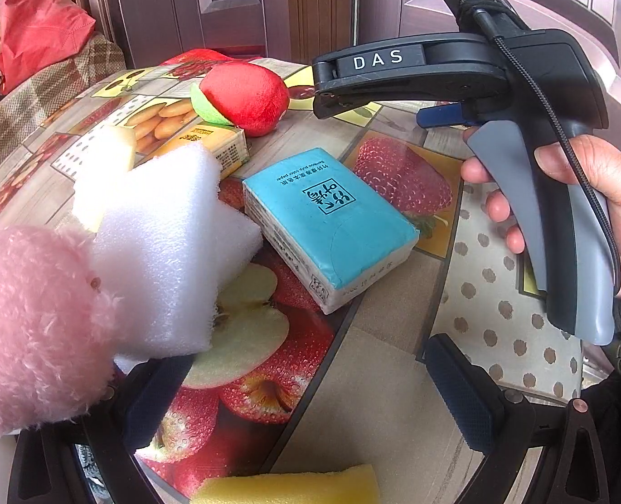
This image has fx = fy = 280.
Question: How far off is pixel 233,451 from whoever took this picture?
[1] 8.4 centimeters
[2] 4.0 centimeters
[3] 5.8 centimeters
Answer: 1

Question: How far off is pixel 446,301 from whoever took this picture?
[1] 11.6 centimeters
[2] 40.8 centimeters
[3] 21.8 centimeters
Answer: 1

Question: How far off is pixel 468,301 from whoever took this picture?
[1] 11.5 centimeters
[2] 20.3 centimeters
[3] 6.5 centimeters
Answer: 1

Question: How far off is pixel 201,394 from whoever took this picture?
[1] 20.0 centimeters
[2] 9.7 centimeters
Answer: 2

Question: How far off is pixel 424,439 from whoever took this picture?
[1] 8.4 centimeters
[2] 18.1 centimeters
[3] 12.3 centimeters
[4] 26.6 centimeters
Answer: 1

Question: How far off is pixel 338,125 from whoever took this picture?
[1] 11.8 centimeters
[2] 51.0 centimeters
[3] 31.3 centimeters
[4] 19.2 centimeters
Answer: 4

